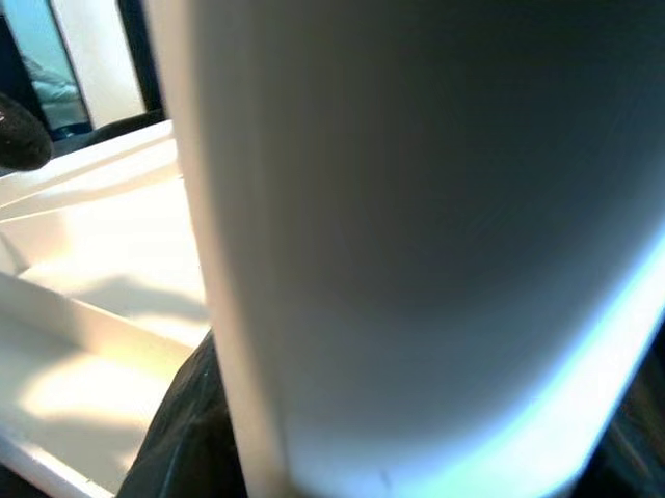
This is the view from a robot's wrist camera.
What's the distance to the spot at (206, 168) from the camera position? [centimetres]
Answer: Roughly 7.3 centimetres.
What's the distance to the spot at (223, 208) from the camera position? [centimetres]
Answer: Roughly 6.9 centimetres.
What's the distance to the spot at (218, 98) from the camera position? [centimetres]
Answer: Roughly 6.3 centimetres.
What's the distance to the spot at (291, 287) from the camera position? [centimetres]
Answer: Roughly 6.2 centimetres.
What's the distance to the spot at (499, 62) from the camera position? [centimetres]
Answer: Roughly 4.9 centimetres.
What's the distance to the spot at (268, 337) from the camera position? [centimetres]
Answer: Roughly 6.6 centimetres.
